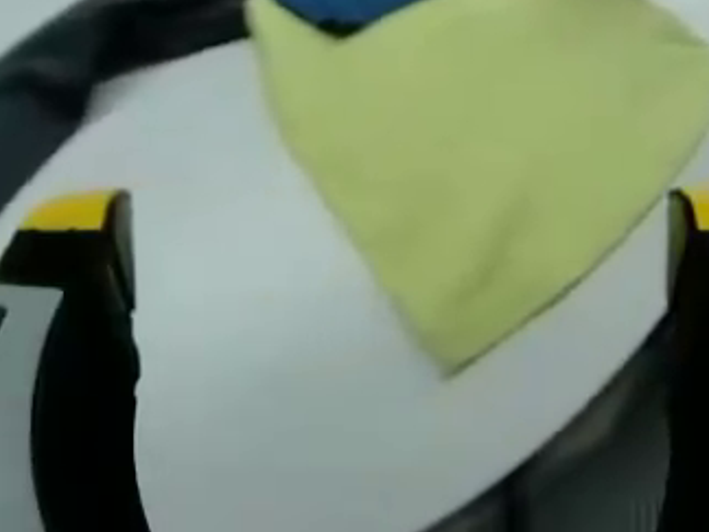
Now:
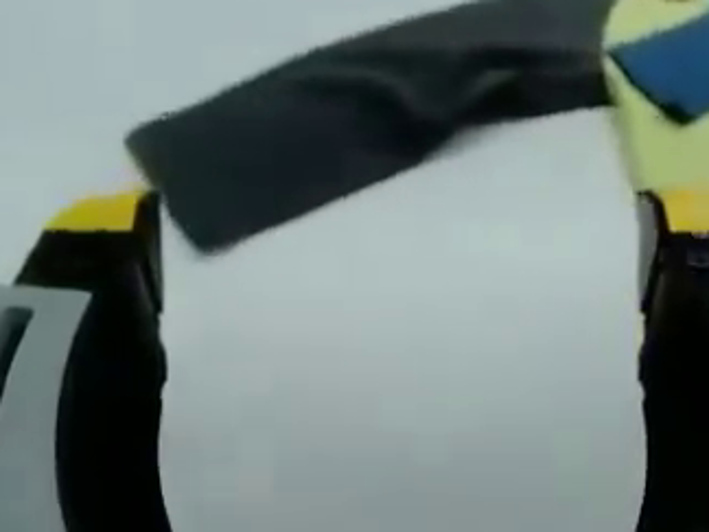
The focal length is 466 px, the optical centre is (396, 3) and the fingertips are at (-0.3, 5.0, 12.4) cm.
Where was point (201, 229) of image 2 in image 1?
out of view
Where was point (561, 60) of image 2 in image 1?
[206, 2]
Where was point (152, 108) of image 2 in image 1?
out of view
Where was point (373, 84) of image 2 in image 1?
[26, 71]
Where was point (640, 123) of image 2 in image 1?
[281, 46]
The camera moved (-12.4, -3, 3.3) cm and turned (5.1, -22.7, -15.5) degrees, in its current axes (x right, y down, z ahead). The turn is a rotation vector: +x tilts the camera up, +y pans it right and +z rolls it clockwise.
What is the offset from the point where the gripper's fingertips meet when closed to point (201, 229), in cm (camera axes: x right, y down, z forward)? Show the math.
Match in image 1: out of view, so can't triangulate
Depth ≈ 19.5 cm
Right of the camera ≈ -9.5 cm
Down from the camera ≈ 11.1 cm
Offset = (right, down, depth) - fingertips = (-9.5, 11.1, 19.5) - (-0.3, 5.0, 12.4) = (-9.2, 6.1, 7.1) cm
Would closing now pinch that exact spot? no
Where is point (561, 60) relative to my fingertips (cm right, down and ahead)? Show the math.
Match in image 1: (206, 2)
Lens distortion: too large to triangulate
Depth ≈ 34.2 cm
Right of the camera ≈ 12.7 cm
Down from the camera ≈ 4.4 cm
Offset = (right, down, depth) - fingertips = (12.7, 4.4, 34.2) - (-0.3, 5.0, 12.4) = (13.0, -0.6, 21.8) cm
Would closing now pinch that exact spot? no
